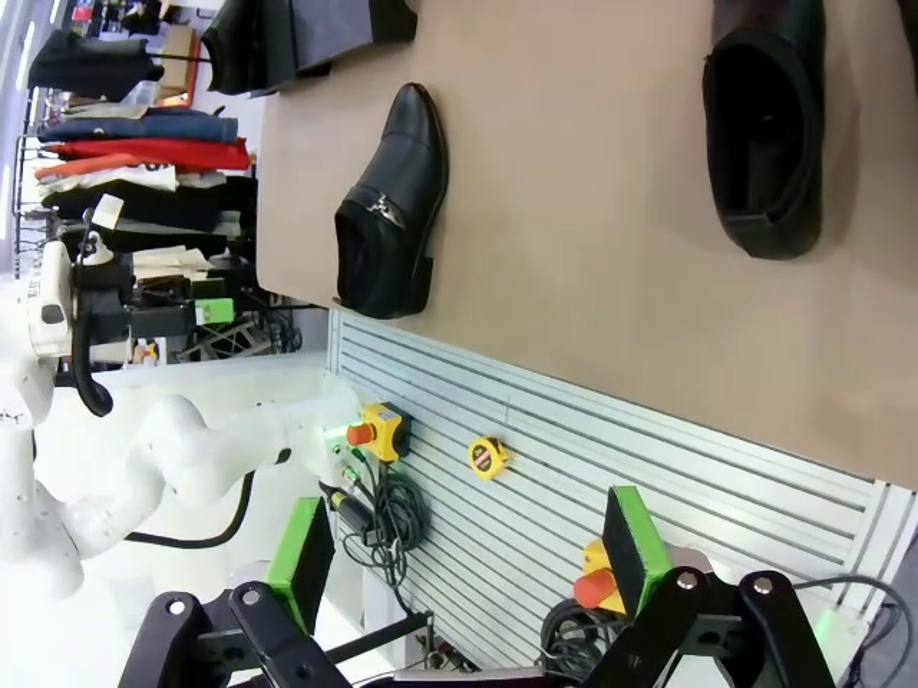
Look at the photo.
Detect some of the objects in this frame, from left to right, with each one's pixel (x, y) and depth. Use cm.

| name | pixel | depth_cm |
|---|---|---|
| red garment | [65, 169] | 121.6 |
| black garment | [86, 68] | 131.4 |
| black garment | [116, 241] | 147.8 |
| blue jeans | [157, 122] | 138.4 |
| cardboard box | [180, 40] | 448.9 |
| black garment | [185, 208] | 153.2 |
| red garment | [192, 155] | 151.2 |
| black garment | [234, 42] | 69.4 |
| black leather shoe | [383, 225] | 53.1 |
| coiled black cable | [399, 510] | 91.5 |
| yellow tape measure | [488, 457] | 73.5 |
| coiled black cable | [574, 638] | 62.1 |
| black leather shoe | [763, 82] | 24.9 |

